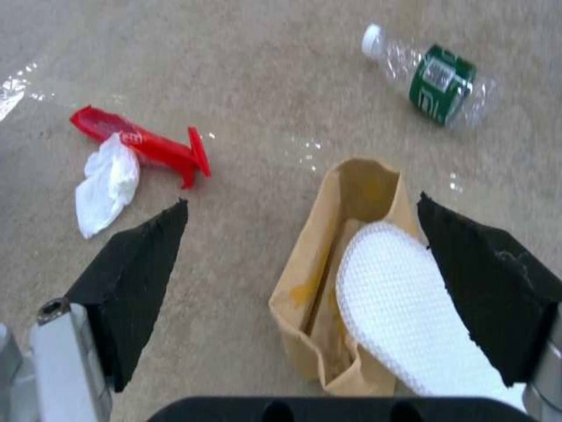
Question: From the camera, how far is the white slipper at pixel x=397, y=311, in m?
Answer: 0.236 meters

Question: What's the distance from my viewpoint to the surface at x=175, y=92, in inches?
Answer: 17.6 inches

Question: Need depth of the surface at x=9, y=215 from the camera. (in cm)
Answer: 36.7 centimeters

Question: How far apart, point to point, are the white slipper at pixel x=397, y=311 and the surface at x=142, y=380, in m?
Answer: 0.244 meters

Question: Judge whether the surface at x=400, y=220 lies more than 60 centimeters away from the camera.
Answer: nope

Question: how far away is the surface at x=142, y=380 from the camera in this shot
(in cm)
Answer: 27.7 centimeters

